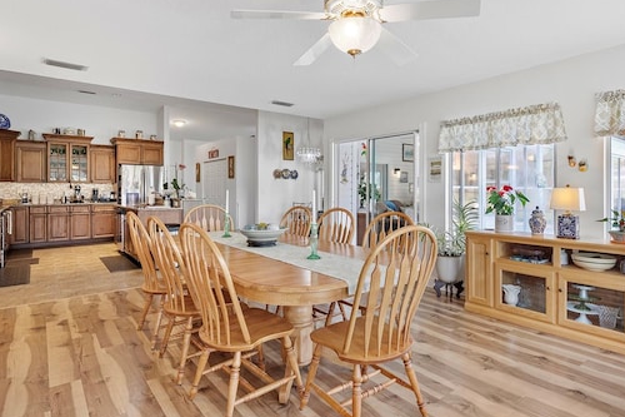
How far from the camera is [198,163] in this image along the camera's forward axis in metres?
10.9

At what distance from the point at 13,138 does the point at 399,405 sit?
8.04 m

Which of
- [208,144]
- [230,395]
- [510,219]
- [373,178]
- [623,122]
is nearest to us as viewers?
[230,395]

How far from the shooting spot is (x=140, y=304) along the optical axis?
3.94 meters

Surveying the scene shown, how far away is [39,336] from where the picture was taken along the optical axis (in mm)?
3188

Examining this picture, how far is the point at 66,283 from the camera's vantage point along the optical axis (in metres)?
4.79

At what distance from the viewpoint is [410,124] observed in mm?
4897

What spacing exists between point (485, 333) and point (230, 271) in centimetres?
218

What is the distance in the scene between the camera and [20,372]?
8.53 feet

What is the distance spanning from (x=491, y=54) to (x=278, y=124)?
3.95m

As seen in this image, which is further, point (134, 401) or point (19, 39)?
point (19, 39)

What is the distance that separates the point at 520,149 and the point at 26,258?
289 inches

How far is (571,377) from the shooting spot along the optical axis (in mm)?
2329

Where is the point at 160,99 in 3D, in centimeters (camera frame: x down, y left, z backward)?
(-185, 254, -651)

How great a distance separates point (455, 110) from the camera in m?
4.31

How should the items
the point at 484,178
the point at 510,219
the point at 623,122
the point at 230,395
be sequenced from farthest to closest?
1. the point at 484,178
2. the point at 510,219
3. the point at 623,122
4. the point at 230,395

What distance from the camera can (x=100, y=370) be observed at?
260cm

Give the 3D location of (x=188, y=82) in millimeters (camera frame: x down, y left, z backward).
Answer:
(-1453, 1409, -4388)

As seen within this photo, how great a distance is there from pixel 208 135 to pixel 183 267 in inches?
346

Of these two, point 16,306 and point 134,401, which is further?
point 16,306

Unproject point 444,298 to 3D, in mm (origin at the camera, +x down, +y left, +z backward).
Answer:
(964, -1431, -4042)

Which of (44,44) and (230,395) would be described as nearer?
(230,395)

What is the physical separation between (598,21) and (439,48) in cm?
114
